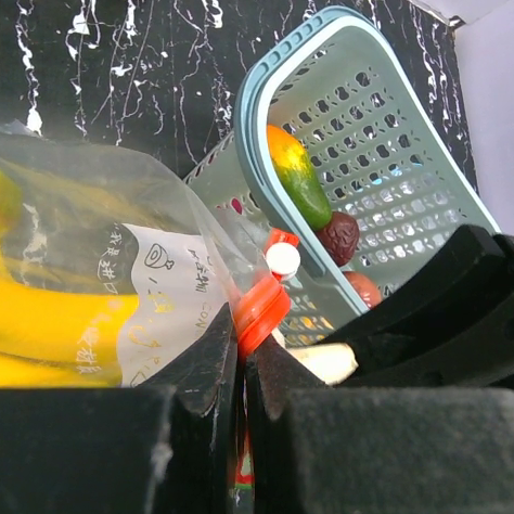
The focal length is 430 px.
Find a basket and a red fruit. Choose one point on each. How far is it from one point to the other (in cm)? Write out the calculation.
Basket: pixel (333, 85), depth ≈ 37.5 cm
Red fruit: pixel (337, 236), depth ≈ 43.9 cm
Difference in the image plane ≈ 13.2 cm
Depth difference = 43.9 − 37.5 = 6.4 cm
Distance = √(difference in the image plane² + depth difference²) = √(13.2² + 6.4²) = 14.7 cm
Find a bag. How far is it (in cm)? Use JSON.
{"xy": [12, 239], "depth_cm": 25.9}
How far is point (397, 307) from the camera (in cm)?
17.8
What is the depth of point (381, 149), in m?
0.413
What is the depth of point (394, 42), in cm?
67.0
